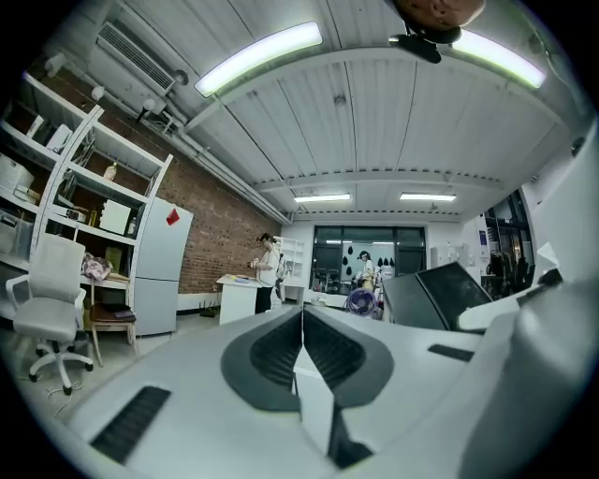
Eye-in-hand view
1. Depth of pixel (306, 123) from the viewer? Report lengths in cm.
165.6 cm
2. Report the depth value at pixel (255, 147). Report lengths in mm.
2118 mm
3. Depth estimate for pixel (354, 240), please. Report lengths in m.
4.320 m
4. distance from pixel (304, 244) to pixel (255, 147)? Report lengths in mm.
3021 mm
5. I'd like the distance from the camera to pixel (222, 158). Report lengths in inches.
93.8 in
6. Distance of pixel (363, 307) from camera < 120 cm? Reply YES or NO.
YES
